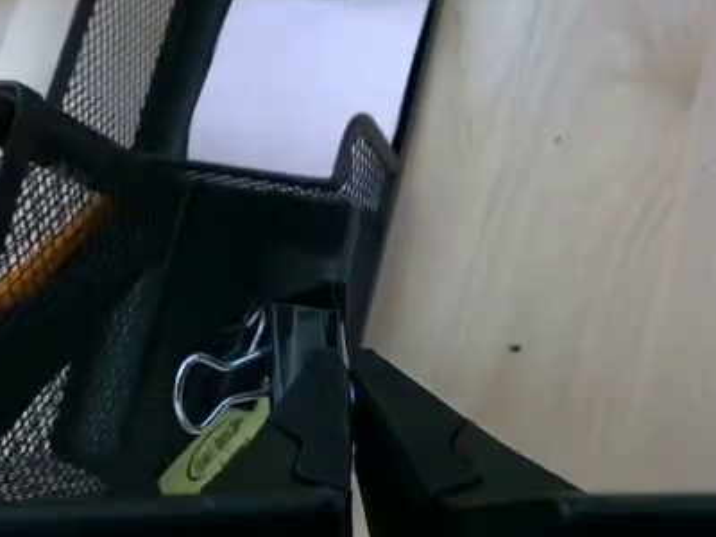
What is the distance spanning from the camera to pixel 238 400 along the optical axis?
6.99 inches

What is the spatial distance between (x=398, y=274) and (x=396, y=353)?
0.96 inches

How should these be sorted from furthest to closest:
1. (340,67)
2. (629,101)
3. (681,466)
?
(340,67) → (629,101) → (681,466)

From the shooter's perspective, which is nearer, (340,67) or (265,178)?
(265,178)

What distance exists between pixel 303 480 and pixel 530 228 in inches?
5.20

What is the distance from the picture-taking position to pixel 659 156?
170 millimetres

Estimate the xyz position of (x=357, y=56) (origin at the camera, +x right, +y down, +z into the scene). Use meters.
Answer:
(-0.001, -0.072, 0.199)

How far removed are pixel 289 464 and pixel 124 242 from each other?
126 mm

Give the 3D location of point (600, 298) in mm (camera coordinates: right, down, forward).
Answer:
(66, 8, 167)

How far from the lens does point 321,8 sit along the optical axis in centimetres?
20.7

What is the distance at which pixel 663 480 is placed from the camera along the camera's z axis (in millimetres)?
155

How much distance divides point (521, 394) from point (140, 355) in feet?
0.386

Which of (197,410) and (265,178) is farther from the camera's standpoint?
(197,410)

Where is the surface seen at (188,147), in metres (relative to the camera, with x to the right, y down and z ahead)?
(-0.064, -0.046, 0.213)

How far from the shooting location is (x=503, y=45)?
0.189 meters

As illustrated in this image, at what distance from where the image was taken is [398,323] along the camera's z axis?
0.593 feet

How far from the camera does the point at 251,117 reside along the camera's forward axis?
0.679ft

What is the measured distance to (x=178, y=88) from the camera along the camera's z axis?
220mm

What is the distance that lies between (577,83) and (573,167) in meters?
0.026

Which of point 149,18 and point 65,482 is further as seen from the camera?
point 149,18

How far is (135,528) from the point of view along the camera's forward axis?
1.33 inches

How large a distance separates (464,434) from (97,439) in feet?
0.480

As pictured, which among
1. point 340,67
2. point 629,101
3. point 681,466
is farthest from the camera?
point 340,67
